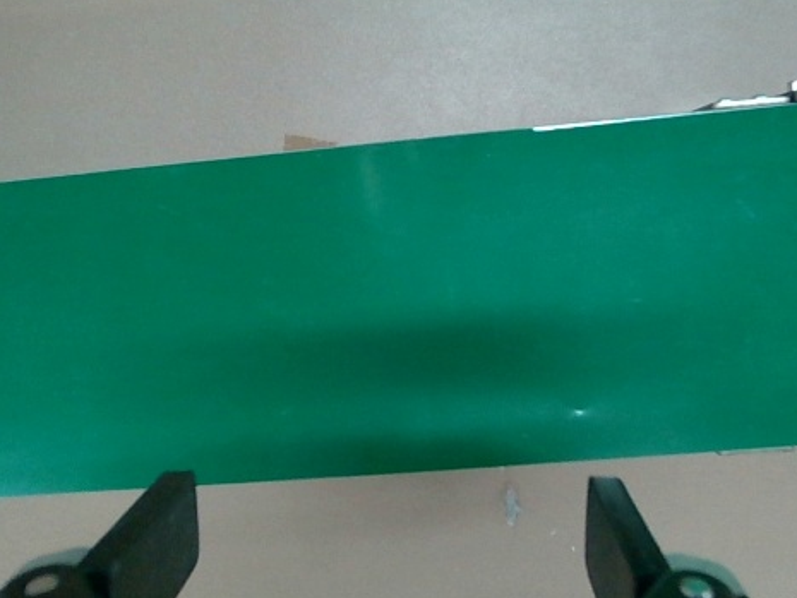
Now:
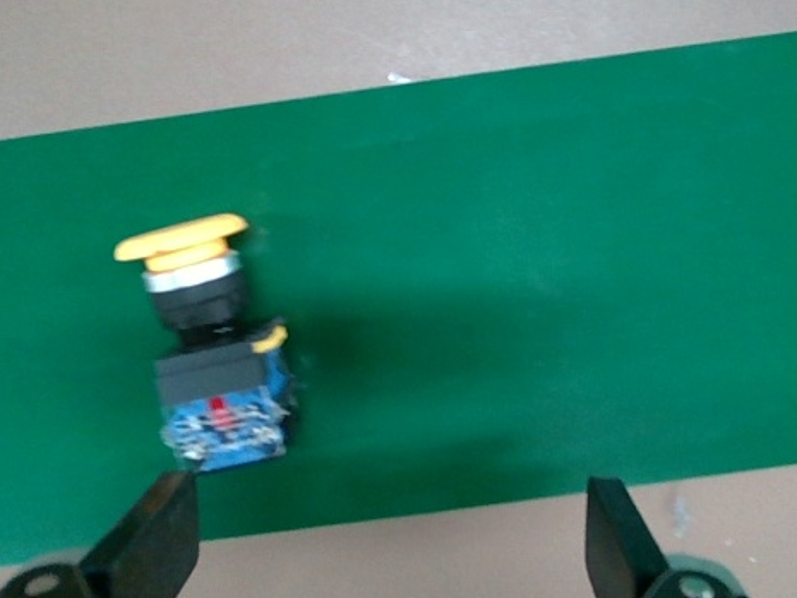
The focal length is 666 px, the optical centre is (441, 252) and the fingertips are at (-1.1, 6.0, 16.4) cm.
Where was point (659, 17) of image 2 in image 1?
[498, 97]
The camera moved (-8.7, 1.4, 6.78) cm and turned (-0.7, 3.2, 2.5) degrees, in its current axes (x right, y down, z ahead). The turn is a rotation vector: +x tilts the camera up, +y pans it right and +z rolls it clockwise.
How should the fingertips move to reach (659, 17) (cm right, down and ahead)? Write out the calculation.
In image 1: (498, 97)
Lens distortion: small
With the camera's turn undone = (498, 97) rotated by (0.7, -3.2, -2.5) degrees = (454, 87)
Parallax in x = 454 - 659 = -205 px
Pixels from centre = 454 - 441 = 13 px
Depth = (focal length × move right - pixels from centre × move ahead) / parallax = (666 × (-8.7) - 13 × 6.78) / (-205) = (-5794.2 - 88.14) / (-205) = -5882.34 / (-205) = 28.7 cm
Right of the camera = (x - centre x) × depth / focal length = (659 - 441) × 28.7 / 666 = 9.4 cm
Down from the camera = (y - centre y) × depth / focal length = (17 - 252) × 28.7 / 666 = -10.1 cm
Offset = (right, down, depth) - fingertips = (9.4, -10.1, 28.7) - (-1.1, 6.0, 16.4) = (10.5, -16.1, 12.3) cm
Between the fingers? no
